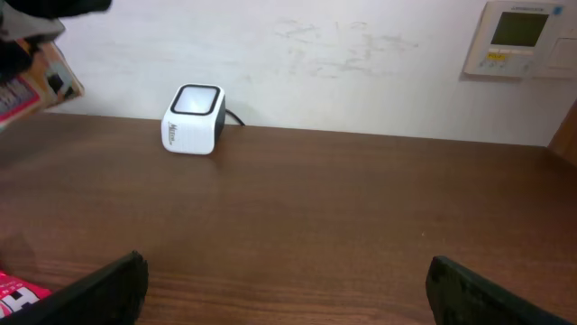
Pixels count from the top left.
how far is the red packet in front of gripper along the direction its pointing
A rough figure will do.
0.10 m ahead.
How much do I need to move up or down, in my own frame, to center the gripper on the red packet? A rough figure will do.
0.13 m down in the wrist view.
so is the red packet left of the tool tip or what
yes
